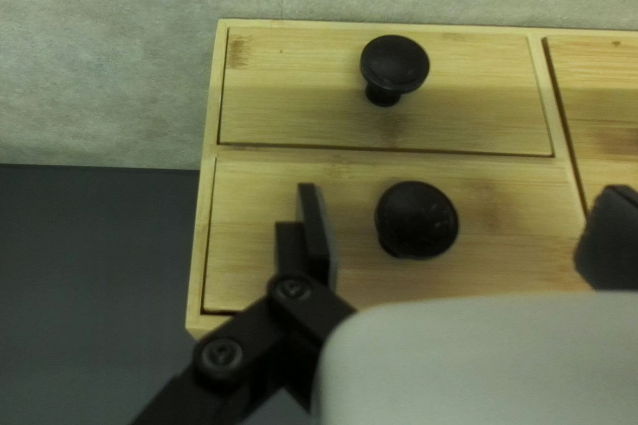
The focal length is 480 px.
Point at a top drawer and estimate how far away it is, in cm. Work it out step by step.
Pixel: (294, 101)
Endpoints: (223, 81), (538, 92)
Apparent size = √((538 − 223)² + (92 − 81)²) = 315 px
True size ≈ 15.2 cm
Depth = focal length × true size / apparent size = 480 × 15.2 / 315 = 23.2 cm
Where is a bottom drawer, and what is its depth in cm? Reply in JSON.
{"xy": [513, 193], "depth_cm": 20.7}
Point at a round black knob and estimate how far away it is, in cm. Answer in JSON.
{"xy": [395, 59], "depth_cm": 21.0}
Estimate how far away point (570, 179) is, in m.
0.211
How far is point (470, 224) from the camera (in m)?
0.201
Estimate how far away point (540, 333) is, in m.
0.074
